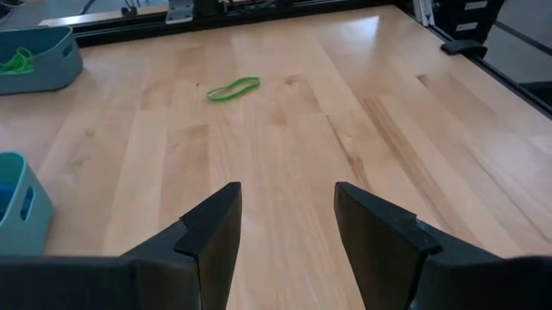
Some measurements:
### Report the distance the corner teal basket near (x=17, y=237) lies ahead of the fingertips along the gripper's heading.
86 millimetres

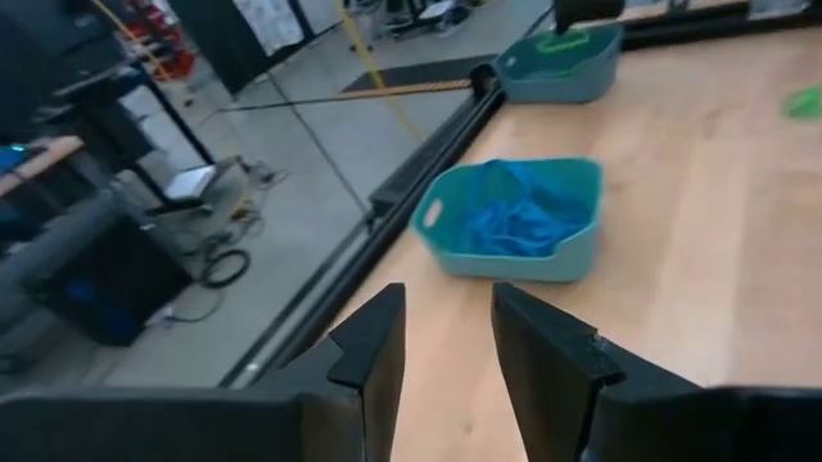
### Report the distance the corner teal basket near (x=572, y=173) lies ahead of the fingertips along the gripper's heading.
263 millimetres

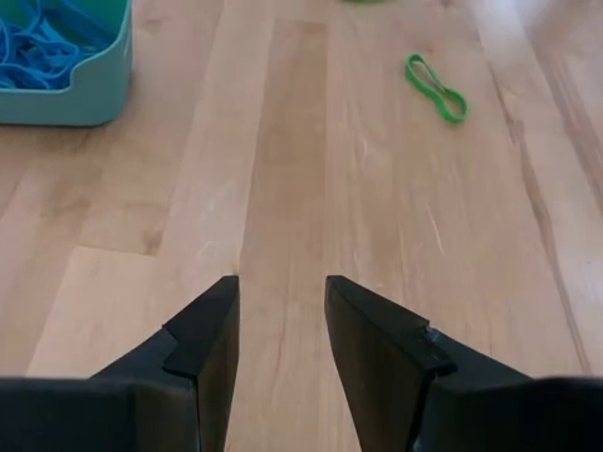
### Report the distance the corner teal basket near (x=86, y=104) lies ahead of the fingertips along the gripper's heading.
167 millimetres

